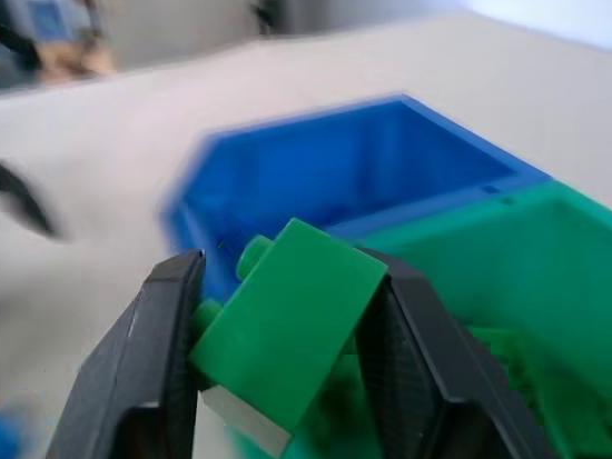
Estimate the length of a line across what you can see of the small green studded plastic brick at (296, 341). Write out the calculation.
Actual size ≈ 2.0 cm
Edge pixels: (227, 302), (334, 363)
Size in pixels = sqrt((334 - 227)^2 + (363 - 302)^2) = 123 px
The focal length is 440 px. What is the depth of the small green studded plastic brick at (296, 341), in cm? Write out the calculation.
Distance from the camera = focal length * actual size / size in pixels = 440 * 2.0 / 123 = 7.2 cm
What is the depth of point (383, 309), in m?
0.077
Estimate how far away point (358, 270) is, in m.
0.077
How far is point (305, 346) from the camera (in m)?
0.072
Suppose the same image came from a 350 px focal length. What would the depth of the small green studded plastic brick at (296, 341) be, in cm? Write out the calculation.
Distance from the camera = focal length * actual size / size in pixels = 350 * 2.0 / 123 = 5.7 cm
